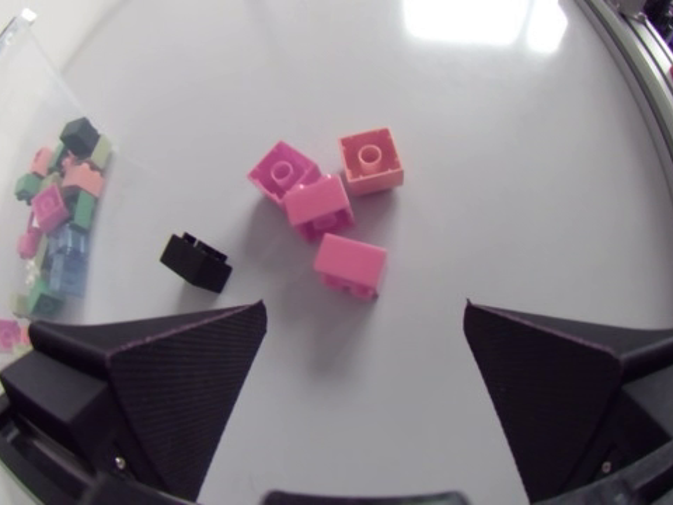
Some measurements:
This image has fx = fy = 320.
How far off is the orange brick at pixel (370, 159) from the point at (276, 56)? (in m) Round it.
~0.15 m

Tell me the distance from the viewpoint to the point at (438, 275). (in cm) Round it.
~17 cm

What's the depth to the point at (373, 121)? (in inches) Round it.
~8 in

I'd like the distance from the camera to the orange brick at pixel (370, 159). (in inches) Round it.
~7 in

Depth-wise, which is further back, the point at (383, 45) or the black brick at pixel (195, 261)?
the point at (383, 45)

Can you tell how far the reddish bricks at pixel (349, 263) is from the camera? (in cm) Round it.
~15 cm

